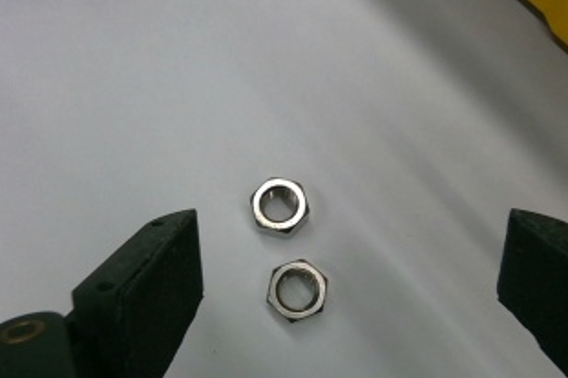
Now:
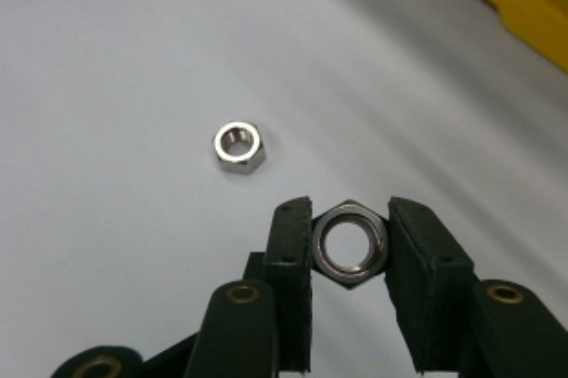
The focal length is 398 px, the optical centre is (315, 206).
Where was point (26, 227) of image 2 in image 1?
[27, 287]
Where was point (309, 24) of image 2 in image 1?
[361, 57]
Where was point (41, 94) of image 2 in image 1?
[47, 120]
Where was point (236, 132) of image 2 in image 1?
[278, 191]
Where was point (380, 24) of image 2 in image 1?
[442, 64]
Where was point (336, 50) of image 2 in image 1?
[392, 91]
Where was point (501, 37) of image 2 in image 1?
out of view
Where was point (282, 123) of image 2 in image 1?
[328, 177]
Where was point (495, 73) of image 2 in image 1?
out of view
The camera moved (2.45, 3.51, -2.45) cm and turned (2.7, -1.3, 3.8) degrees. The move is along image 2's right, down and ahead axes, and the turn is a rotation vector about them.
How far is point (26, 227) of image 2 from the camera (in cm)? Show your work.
Same point in image 1: (27, 287)
Lens distortion: small
Corrected for the turn = (27, 287) rotated by (-2.7, 1.3, -3.8) degrees = (44, 324)
Parallax in y = 324 - 227 = 97 px
Pixels from centre = 324 - 206 = 118 px
Depth = (focal length × move down - pixels from centre × move ahead) / parallax = (398 × 3.51 - 118 × (-2.45)) / 97 = (1396.98 - (-289.1)) / 97 = 1686.08 / 97 = 17.4 cm
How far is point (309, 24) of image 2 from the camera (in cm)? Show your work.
Same point in image 1: (361, 57)
Lens distortion: small
Corrected for the turn = (361, 57) rotated by (-2.7, 1.3, -3.8) degrees = (360, 75)
Parallax in x = 360 - 309 = 51 px
Pixels from centre = 360 - 315 = 45 px
Depth = (focal length × move right - pixels from centre × move ahead) / parallax = (398 × 2.45 - 45 × (-2.45)) / 51 = (975.1 - (-110.25)) / 51 = 1085.35 / 51 = 21.3 cm
